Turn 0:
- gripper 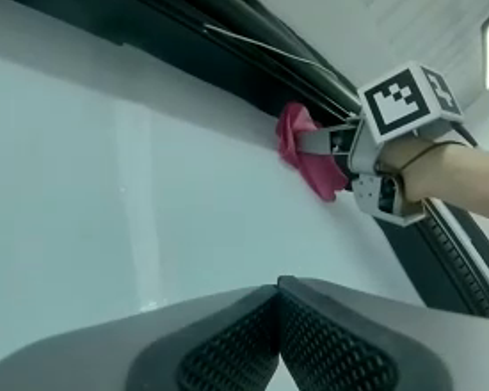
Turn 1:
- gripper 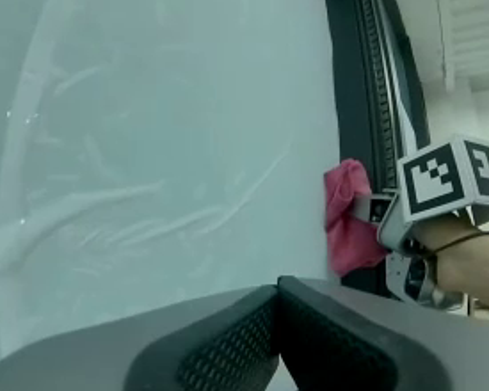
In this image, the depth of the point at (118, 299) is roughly 5.6 inches.
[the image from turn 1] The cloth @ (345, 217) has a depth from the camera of 13.5 inches.
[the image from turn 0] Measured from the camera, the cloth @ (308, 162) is 13.5 inches away.
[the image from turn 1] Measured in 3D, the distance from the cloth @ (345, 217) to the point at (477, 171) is 7.4 inches.
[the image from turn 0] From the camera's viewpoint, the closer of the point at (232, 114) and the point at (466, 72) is the point at (232, 114).
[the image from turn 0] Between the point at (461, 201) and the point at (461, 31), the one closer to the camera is the point at (461, 201).
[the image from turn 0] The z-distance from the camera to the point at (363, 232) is 14.9 inches.
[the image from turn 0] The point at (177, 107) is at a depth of 10.3 inches.
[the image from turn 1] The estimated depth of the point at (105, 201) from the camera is 5.5 inches.
